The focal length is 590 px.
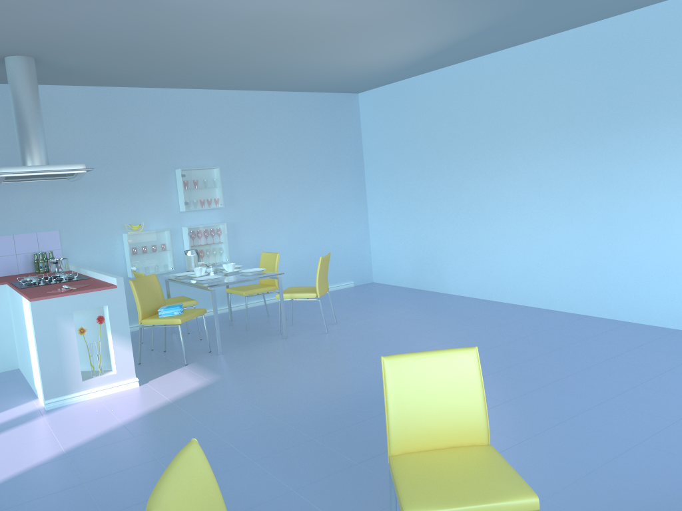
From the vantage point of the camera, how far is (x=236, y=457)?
2.96m

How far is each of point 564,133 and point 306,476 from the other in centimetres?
391

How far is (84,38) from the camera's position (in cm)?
418

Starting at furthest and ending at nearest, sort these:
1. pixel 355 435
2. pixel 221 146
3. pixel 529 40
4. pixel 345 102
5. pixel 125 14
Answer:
pixel 345 102, pixel 221 146, pixel 529 40, pixel 125 14, pixel 355 435

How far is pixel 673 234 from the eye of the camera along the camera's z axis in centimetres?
448

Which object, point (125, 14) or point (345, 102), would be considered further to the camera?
point (345, 102)

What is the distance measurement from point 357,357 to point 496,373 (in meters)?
1.10

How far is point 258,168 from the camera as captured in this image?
692 centimetres

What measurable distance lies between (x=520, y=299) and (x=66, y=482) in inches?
171

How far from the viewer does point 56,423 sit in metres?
3.65

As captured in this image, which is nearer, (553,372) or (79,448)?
(79,448)

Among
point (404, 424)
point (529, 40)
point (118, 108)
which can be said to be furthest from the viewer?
point (118, 108)

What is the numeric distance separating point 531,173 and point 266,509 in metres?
4.13

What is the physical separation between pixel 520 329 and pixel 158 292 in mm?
3077

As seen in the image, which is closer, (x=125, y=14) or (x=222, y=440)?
(x=222, y=440)

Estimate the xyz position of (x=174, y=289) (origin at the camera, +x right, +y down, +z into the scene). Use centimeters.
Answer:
(-180, 36, 641)

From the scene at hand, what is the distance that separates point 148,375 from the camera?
14.8ft

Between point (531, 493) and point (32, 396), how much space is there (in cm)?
376

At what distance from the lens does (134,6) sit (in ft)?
11.9

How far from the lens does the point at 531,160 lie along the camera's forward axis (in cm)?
550

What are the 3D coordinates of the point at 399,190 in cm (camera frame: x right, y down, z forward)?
(71, -80, 724)

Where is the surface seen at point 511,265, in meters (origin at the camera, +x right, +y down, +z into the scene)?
(1.69, 0.10, 5.88)

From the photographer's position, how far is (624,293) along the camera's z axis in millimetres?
4880
